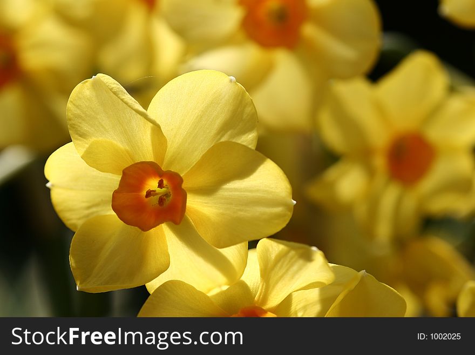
1. Give the depth of the yellow daffodil flower at pixel (280, 290) relative to the camera. Tell me briefly.
It's about 6.8 inches away.
2. Give the depth of the yellow petal at pixel (237, 195) relative to the camera. Tell me briefly.
It's about 6.5 inches away.
3. Give the depth of the flower center cup at pixel (149, 196) relative to the camera. Tell me briefly.
It's about 6.6 inches away.
4. Please work out how wide the flower center cup at pixel (149, 196) is. Tell me briefly.
I'd put it at 0.5 inches.
5. Measure the width of the yellow petal at pixel (237, 195) from the image. Tell me briefly.
The yellow petal at pixel (237, 195): about 0.7 inches.
